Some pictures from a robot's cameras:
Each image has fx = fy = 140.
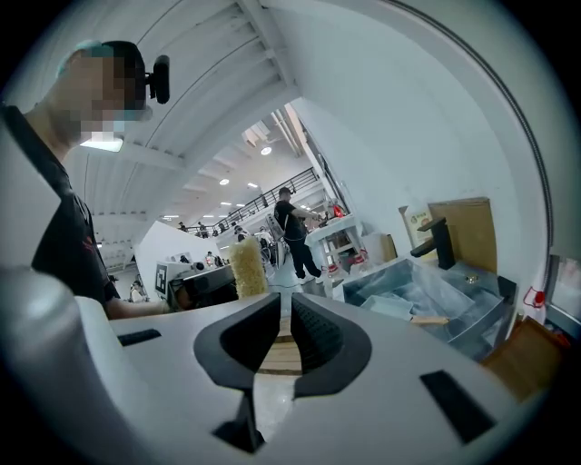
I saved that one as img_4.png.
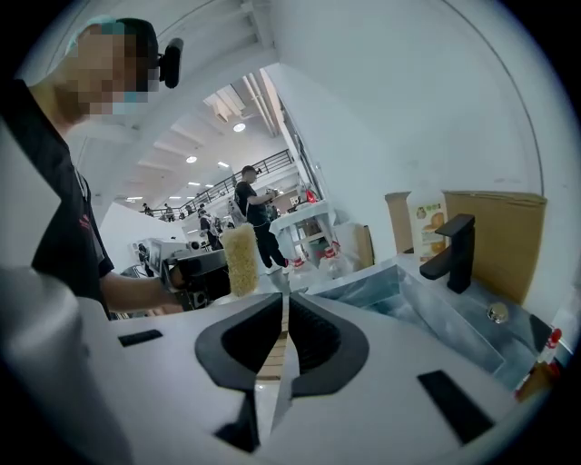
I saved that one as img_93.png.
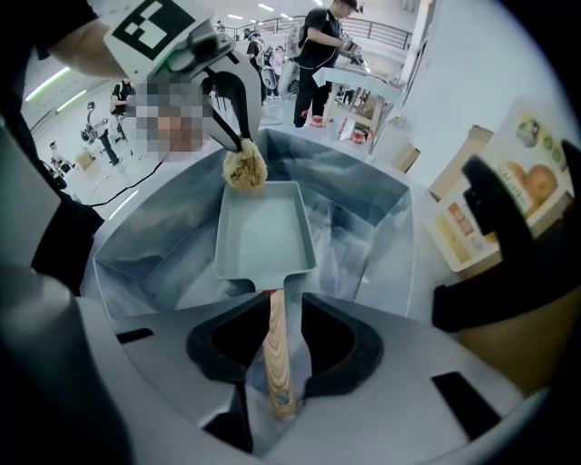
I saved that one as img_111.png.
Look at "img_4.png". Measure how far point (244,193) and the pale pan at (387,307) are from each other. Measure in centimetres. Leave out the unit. 665
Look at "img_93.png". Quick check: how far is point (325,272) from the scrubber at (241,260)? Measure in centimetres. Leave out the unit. 93
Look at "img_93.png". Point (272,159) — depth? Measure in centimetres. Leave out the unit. 574
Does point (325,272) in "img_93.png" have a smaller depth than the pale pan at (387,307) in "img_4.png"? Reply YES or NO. NO
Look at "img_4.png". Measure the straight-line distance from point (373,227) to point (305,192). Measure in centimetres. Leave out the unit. 500
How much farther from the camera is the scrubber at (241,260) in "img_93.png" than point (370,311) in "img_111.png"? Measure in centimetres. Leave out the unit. 10
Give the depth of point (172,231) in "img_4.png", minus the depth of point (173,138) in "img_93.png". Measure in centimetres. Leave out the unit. 96
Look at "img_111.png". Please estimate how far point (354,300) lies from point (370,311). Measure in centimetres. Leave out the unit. 19
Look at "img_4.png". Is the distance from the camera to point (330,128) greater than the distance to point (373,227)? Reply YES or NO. NO
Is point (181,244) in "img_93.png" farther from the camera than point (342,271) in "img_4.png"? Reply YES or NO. NO
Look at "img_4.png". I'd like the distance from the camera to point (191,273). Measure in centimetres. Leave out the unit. 22
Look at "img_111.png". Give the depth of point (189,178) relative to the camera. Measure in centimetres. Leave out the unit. 19
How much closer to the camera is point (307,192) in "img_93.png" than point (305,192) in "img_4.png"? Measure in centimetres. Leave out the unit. 147
